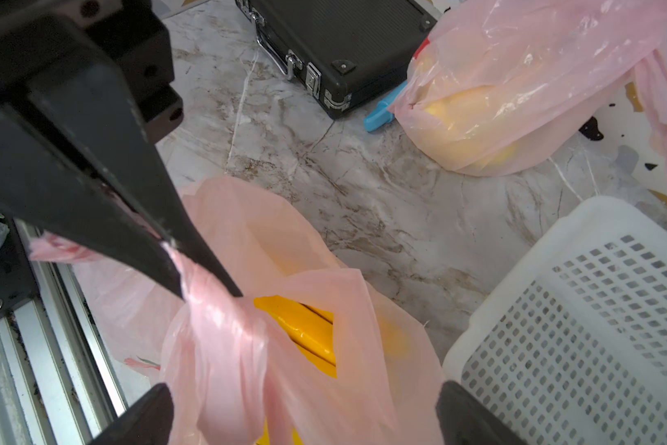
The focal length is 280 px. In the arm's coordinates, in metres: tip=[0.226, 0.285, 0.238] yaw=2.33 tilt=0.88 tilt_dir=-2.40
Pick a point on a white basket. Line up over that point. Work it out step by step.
White basket: at (578, 353)
Going straight down, the gripper lands at: (302, 378)
Error right in the image ≈ 0.312 m
Error up in the image ≈ 0.028 m
Image right, in the arm's axes = (cos(yaw), sin(yaw)) = (cos(2.33), sin(2.33)) = (-0.688, 0.725)
Image up, in the arm's axes = (-sin(yaw), cos(yaw)) = (-0.725, -0.688)
Move = error right × image right + error up × image up = 0.312 × (-0.688, 0.725) + 0.028 × (-0.725, -0.688) = (-0.235, 0.207) m
New position = tip + move = (0.226, 0.285) + (-0.235, 0.207) = (-0.009, 0.492) m
Distance to move = √((-0.235)² + 0.207²) = 0.313 m
Already lined up (within 0.02 m)? 0.313 ≥ 0.02, so no
